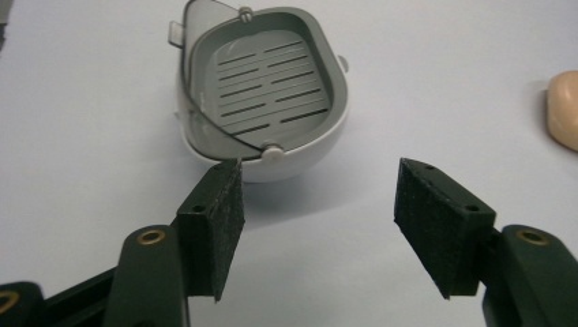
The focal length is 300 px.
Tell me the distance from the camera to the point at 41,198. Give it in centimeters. 15.5 cm
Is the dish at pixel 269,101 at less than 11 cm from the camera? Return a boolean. false
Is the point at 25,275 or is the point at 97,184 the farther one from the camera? the point at 97,184
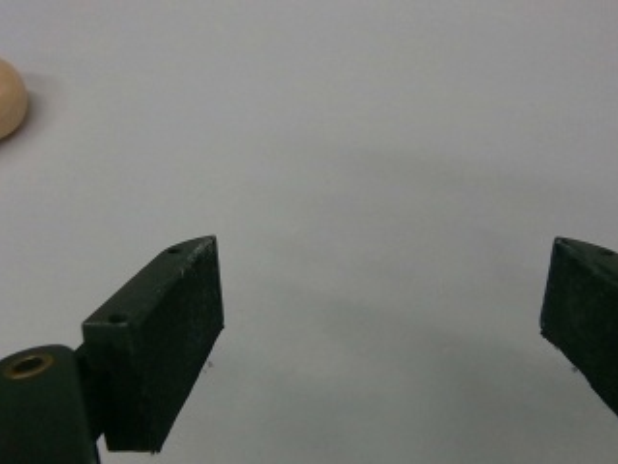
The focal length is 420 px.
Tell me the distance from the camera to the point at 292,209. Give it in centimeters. 15.8 cm
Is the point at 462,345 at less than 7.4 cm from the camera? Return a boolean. false
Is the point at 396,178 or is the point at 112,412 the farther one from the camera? the point at 396,178
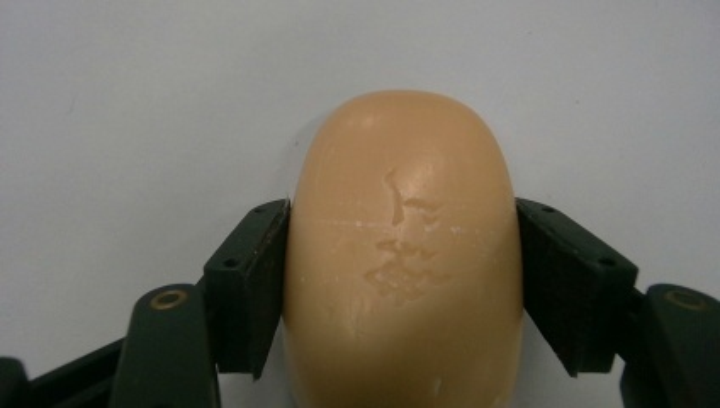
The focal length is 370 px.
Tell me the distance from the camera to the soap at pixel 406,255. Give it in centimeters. 7.2 cm
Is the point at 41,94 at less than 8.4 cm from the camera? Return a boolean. false
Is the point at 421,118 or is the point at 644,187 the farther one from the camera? the point at 644,187
